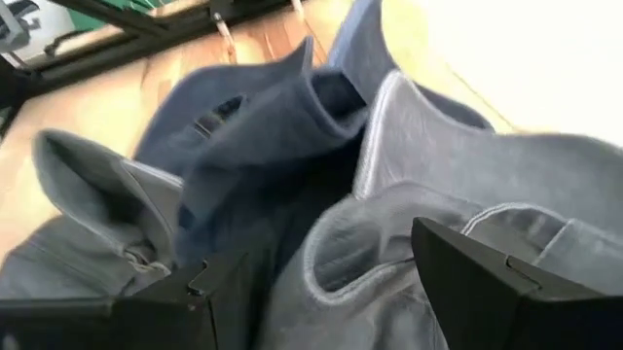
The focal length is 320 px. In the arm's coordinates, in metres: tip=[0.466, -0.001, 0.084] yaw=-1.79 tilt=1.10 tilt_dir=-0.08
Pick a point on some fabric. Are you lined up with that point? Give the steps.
Fabric: at (98, 252)
Spot straight below the gripper: (380, 313)
Error right in the picture ≈ -0.199 m
Error up in the picture ≈ 0.051 m
Picture right, in the arm's axes = (cos(yaw), sin(yaw)) = (cos(-1.79), sin(-1.79)) = (-0.217, -0.976)
Picture up, in the arm's axes = (-sin(yaw), cos(yaw)) = (0.976, -0.217)
Move = error right · picture right + error up · picture up = -0.199 · (-0.217, -0.976) + 0.051 · (0.976, -0.217) = (0.093, 0.183) m
Goal = tip + move = (0.466, -0.001) + (0.093, 0.183) = (0.559, 0.182) m
Distance to move = √(0.093² + 0.183²) = 0.205 m
Lined up (within 0.02 m)? 0.205 ≥ 0.02, so no
